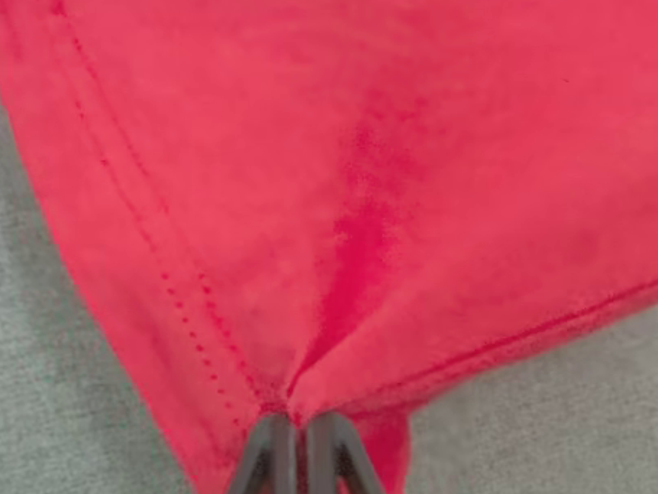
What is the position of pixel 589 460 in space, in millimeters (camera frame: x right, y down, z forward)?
(67, 55, 181)

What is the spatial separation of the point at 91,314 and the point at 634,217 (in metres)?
0.125

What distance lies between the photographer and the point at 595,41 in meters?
0.191

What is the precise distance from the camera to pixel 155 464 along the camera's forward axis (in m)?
0.137

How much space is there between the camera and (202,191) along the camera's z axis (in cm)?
14.6

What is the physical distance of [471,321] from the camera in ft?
0.496

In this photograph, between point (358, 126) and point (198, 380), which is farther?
point (358, 126)

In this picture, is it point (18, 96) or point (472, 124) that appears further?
point (472, 124)

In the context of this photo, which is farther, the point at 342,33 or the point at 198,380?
the point at 342,33

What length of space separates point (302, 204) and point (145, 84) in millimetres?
41

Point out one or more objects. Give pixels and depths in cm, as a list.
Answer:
- garment (463,90): 17.6 cm

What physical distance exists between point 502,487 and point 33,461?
0.109m

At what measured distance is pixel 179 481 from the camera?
0.139 m

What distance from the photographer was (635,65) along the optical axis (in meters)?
0.191

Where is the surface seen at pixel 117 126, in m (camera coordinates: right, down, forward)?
(-0.043, -0.024, 0.144)

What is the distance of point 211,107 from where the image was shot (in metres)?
0.154

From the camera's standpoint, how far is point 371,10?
173 millimetres
